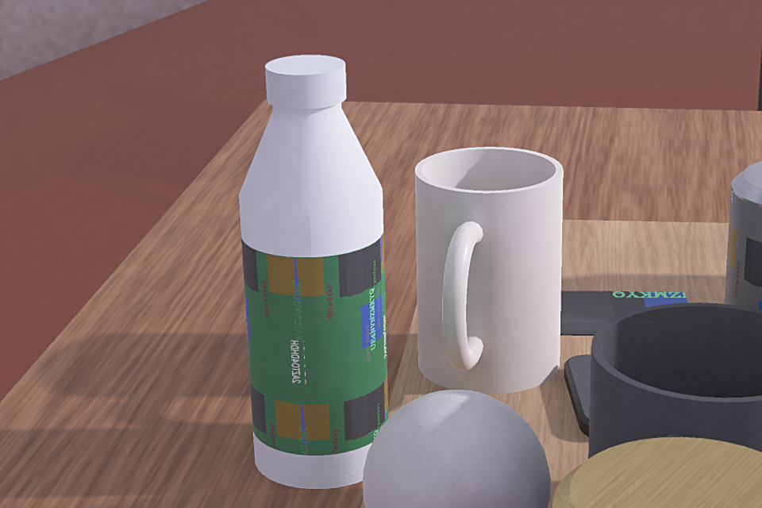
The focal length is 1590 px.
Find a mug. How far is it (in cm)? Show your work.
Location: (494, 266)
Endpoints: (417, 270), (560, 270)
Size in the image = 560 - 417 = 143 px
True size ≈ 6.4 cm
Distance = focal length × true size / size in the image = 1590 × 6.4 / 143 = 71.2 cm
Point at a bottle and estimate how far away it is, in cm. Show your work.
Location: (313, 283)
Endpoints: (306, 55), (320, 488)
Size in the image = √((320 - 306)² + (488 - 55)²) = 433 px
True size ≈ 17.0 cm
Distance = focal length × true size / size in the image = 1590 × 17.0 / 433 = 62.4 cm
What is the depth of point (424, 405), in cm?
55.3
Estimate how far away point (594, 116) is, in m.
1.109
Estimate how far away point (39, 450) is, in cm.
66.7
